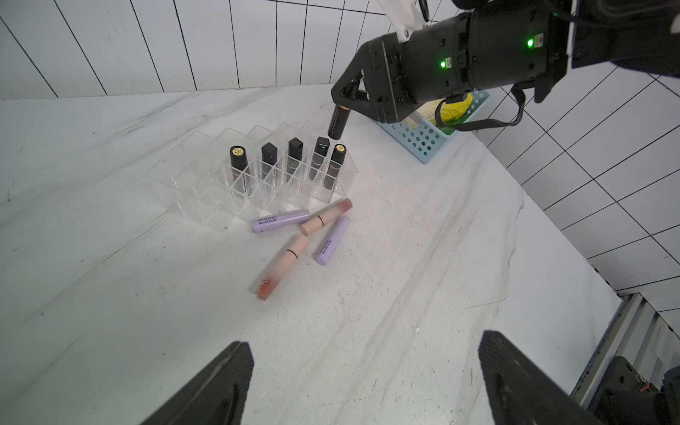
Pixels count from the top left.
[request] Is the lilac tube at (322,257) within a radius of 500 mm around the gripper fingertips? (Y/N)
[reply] Y.
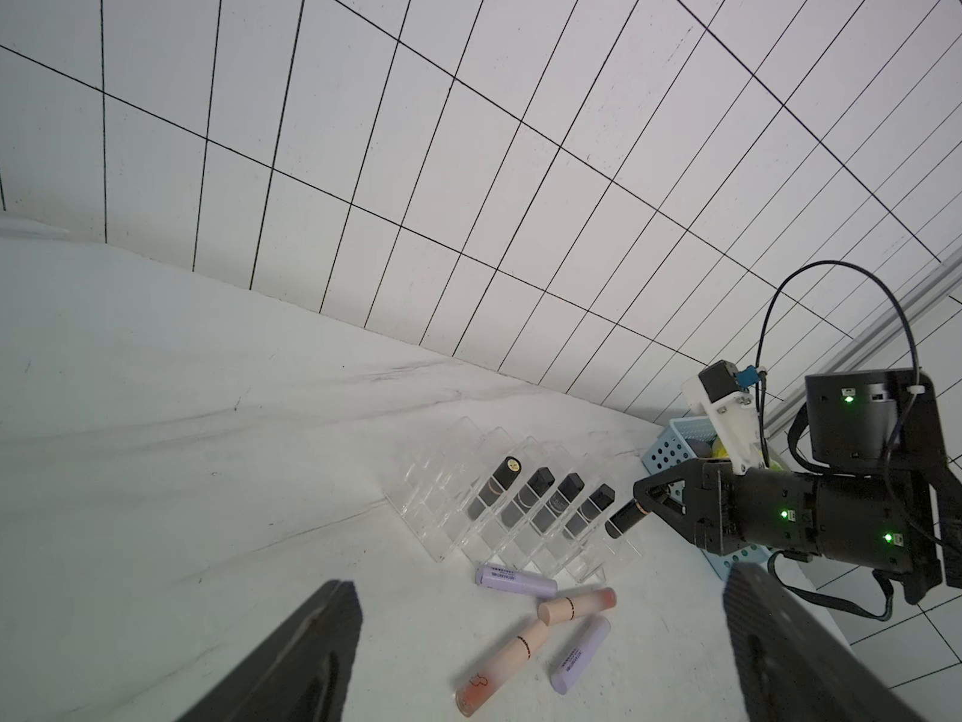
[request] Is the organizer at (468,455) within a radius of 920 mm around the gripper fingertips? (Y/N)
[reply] Y.
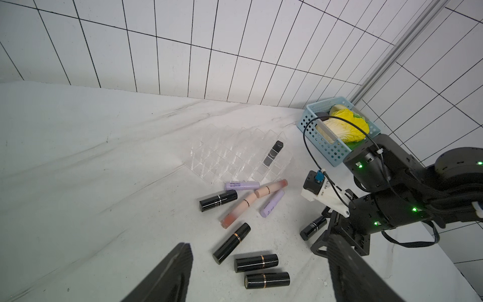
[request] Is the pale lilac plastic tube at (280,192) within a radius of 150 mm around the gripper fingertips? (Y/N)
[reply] N.
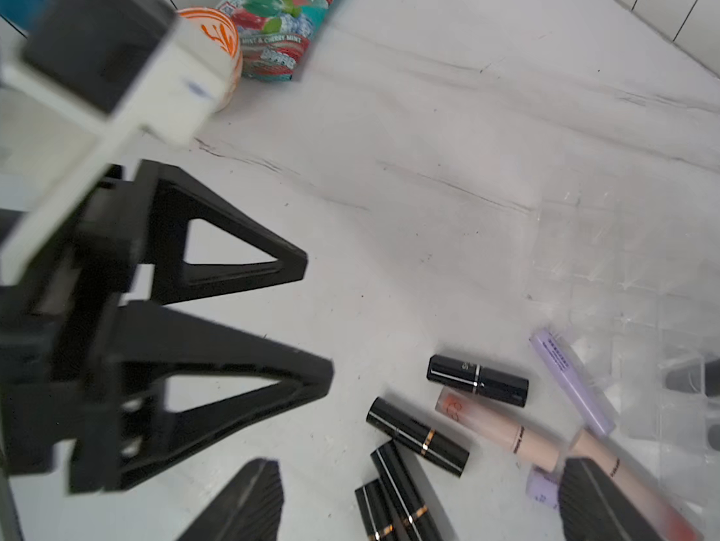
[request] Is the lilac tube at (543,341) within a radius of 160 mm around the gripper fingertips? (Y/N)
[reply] N.
